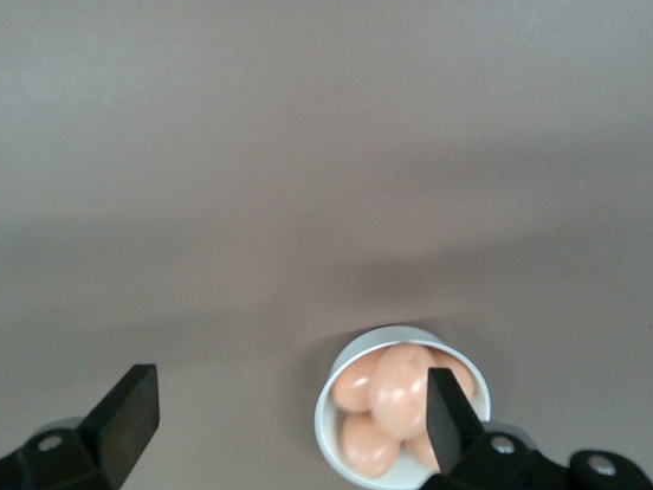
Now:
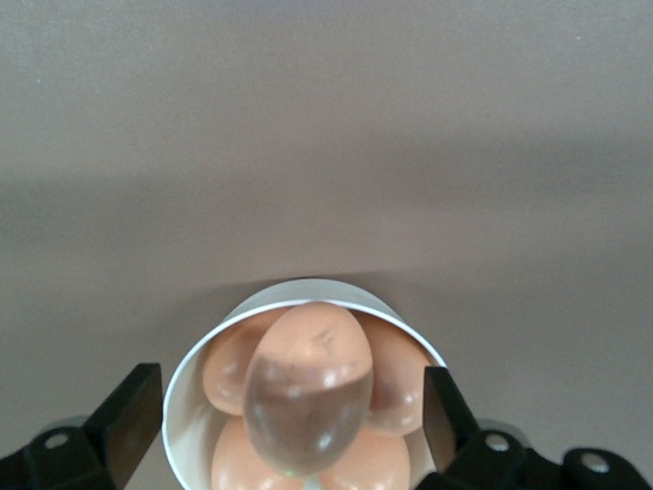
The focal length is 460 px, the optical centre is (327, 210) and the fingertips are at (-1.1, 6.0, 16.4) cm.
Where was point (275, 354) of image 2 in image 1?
[387, 374]
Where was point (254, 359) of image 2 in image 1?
[376, 378]
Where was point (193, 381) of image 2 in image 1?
[330, 393]
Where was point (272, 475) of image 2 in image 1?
[382, 447]
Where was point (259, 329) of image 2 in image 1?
[373, 360]
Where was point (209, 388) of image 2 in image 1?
[341, 396]
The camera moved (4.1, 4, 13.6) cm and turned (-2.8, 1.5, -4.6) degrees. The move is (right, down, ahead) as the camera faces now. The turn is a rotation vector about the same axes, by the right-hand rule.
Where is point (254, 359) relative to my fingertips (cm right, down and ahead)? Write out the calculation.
Match in image 1: (376, 378)
Lens distortion: small
With the camera's turn undone = (376, 378) rotated by (2.8, -1.5, 4.6) degrees = (351, 355)
Parallax in x = 351 - 254 = 97 px
Pixels from centre = 351 - 327 = 24 px
Depth = (focal length * move right - pixels from centre * move ahead) / parallax = (460 * 4.1 - 24 * 13.6) / 97 = (1886 - 326.4) / 97 = 1559.6 / 97 = 16.1 cm
Right of the camera = (x - centre x) * depth / focal length = (254 - 327) * 16.1 / 460 = -2.6 cm
Down from the camera = (y - centre y) * depth / focal length = (359 - 210) * 16.1 / 460 = 5.2 cm
Offset = (right, down, depth) - fingertips = (-2.6, 5.2, 16.1) - (-1.1, 6.0, 16.4) = (-1.5, -0.8, -0.3) cm
Is that point where the fingertips would close? yes
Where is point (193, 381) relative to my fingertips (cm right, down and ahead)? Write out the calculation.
Match in image 1: (330, 393)
Lens distortion: small
With the camera's turn undone = (330, 393) rotated by (2.8, -1.5, 4.6) degrees = (304, 367)
Parallax in x = 304 - 193 = 111 px
Pixels from centre = 304 - 327 = -23 px
Depth = (focal length * move right - pixels from centre * move ahead) / parallax = (460 * 4.1 - (-23) * 13.6) / 111 = (1886 - (-312.8)) / 111 = 2198.8 / 111 = 19.8 cm
Right of the camera = (x - centre x) * depth / focal length = (193 - 327) * 19.8 / 460 = -5.8 cm
Down from the camera = (y - centre y) * depth / focal length = (381 - 210) * 19.8 / 460 = 7.4 cm
Offset = (right, down, depth) - fingertips = (-5.8, 7.4, 19.8) - (-1.1, 6.0, 16.4) = (-4.7, 1.4, 3.4) cm
Is that point where the fingertips would close? no
